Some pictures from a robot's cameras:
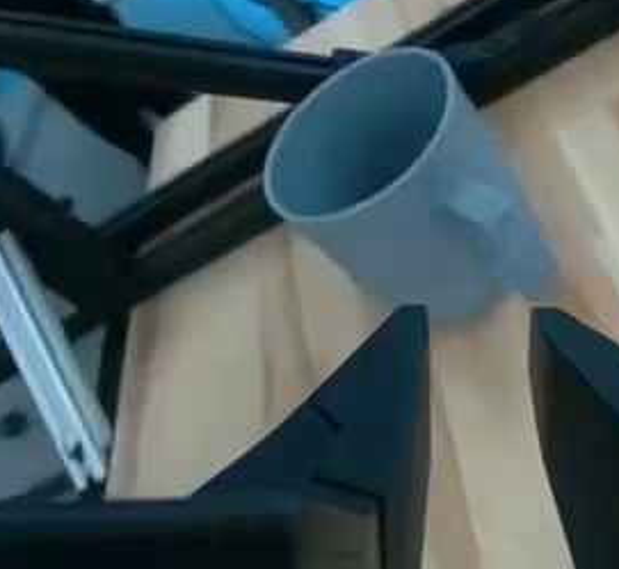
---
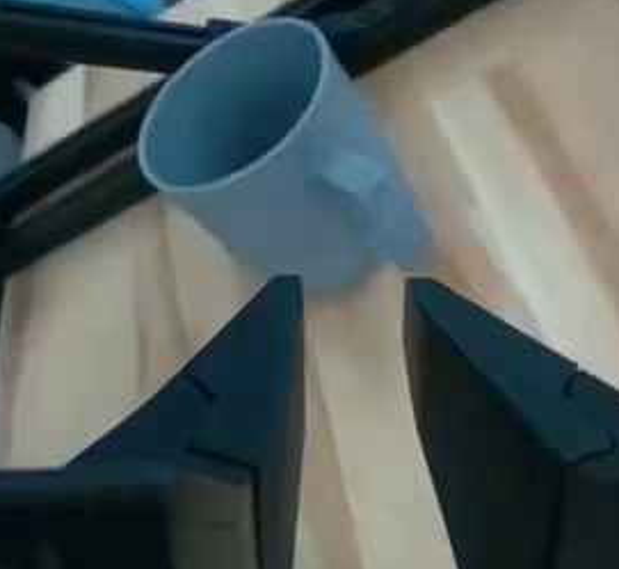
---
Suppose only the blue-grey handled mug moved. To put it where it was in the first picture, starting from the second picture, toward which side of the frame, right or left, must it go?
Right
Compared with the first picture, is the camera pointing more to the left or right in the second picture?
Right
